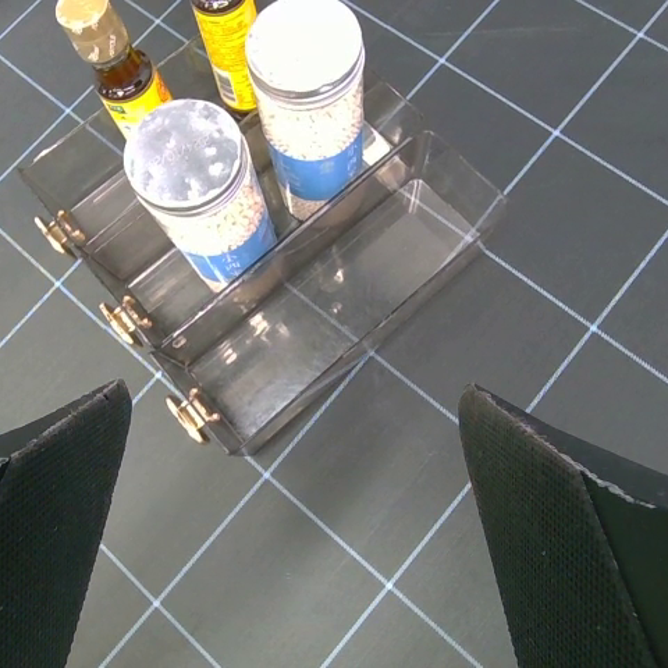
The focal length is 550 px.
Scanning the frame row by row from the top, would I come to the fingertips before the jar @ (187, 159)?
nope
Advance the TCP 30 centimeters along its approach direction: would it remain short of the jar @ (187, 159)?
nope
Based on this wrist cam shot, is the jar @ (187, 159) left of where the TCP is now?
yep
